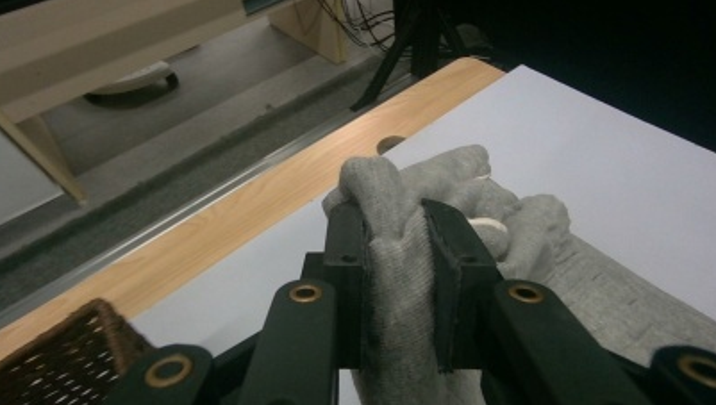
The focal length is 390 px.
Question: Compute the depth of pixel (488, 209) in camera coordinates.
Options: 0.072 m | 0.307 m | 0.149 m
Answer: 0.149 m

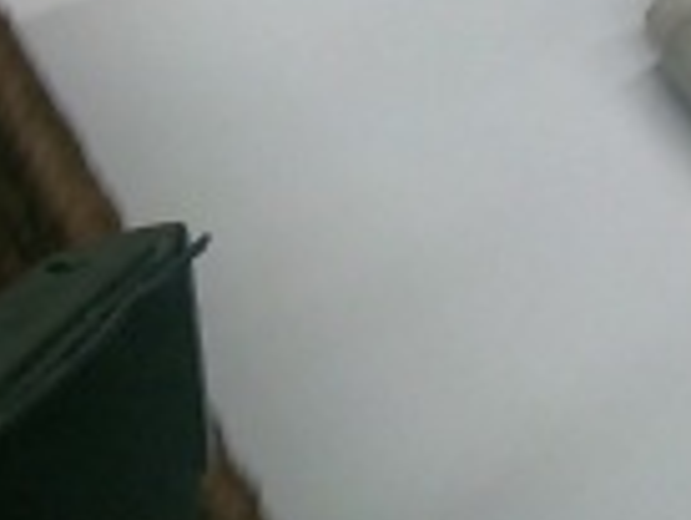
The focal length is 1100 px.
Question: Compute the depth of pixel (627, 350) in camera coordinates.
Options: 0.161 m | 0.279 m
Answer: 0.279 m

